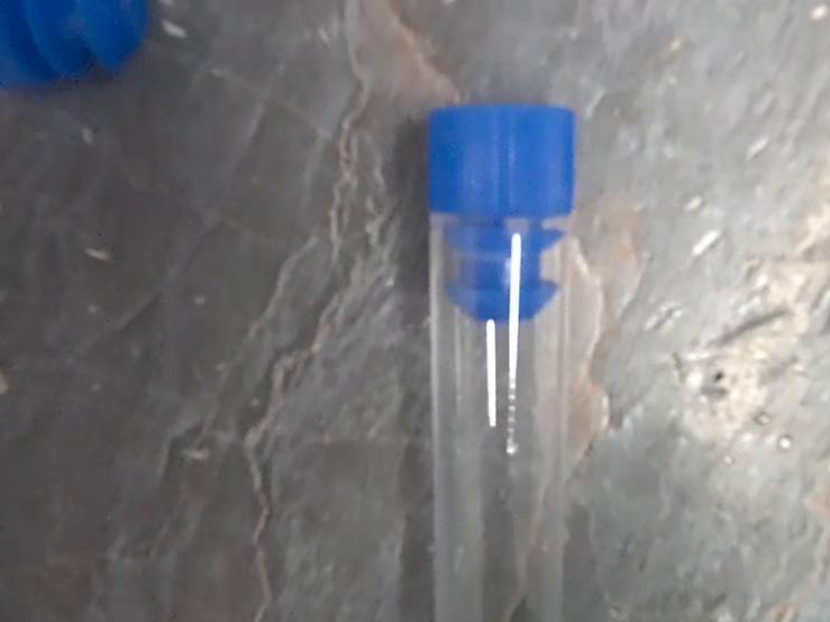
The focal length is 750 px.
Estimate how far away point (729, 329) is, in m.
0.09
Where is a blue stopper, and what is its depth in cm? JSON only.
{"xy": [15, 7], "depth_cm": 7.3}
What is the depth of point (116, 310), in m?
0.09
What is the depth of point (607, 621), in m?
0.10
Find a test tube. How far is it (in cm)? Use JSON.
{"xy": [501, 147], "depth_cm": 7.7}
